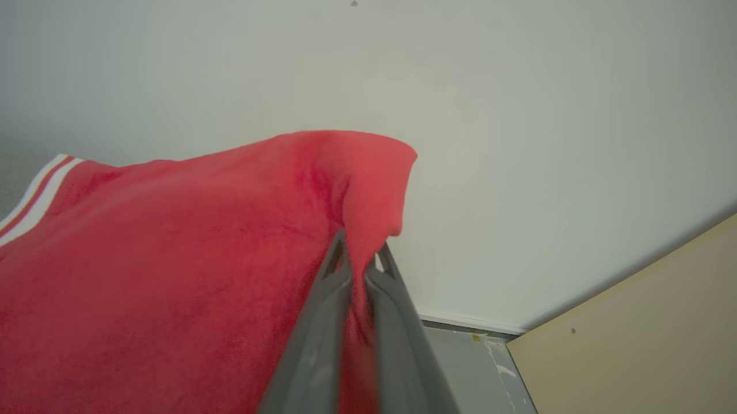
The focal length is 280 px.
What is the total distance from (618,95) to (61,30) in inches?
24.54

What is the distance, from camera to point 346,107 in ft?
1.105

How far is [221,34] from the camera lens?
0.278m

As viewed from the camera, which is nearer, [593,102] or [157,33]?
[157,33]

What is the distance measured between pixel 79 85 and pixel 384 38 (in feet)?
1.092

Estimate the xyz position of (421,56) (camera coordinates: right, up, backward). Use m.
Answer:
(0.061, 0.193, -0.304)

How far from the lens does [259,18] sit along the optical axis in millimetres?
273

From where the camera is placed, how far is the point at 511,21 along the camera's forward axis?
28.4 cm

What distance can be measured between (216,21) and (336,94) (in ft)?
0.445

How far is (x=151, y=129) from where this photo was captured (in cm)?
32.9

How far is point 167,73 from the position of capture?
0.295m

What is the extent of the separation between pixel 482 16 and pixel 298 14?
0.617 ft

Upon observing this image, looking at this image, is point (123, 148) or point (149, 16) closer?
point (149, 16)

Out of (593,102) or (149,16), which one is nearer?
(149,16)

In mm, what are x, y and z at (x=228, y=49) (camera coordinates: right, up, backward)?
(-144, 191, -288)

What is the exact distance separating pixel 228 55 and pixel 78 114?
0.629ft

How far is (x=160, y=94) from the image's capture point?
1.004 ft

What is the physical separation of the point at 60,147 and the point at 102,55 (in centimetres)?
13.9

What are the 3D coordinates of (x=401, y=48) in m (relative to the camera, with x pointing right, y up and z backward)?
(0.038, 0.198, -0.299)

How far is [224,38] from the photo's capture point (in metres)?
0.280

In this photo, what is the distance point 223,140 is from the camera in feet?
1.145
